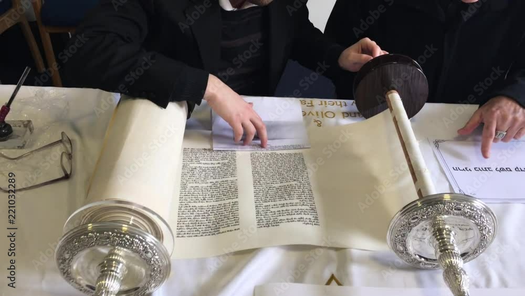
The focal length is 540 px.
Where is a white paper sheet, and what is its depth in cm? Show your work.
Position in the image: (274, 123)
Endpoints: (212, 134), (302, 121)
Size in the image = √((302 − 212)² + (134 − 121)²) = 91 px
True size ≈ 18.9 cm
Distance = focal length × true size / size in the image = 540 × 18.9 / 91 = 112.2 cm
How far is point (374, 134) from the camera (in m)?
1.100
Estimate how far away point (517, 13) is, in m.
1.217
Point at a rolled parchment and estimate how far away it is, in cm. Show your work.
Position in the image: (140, 156)
Endpoints: (115, 220), (169, 103)
Size in the image = √((169 − 115)² + (220 − 103)²) = 129 px
True size ≈ 21.1 cm
Distance = focal length × true size / size in the image = 540 × 21.1 / 129 = 88.3 cm
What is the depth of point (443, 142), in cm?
112.6
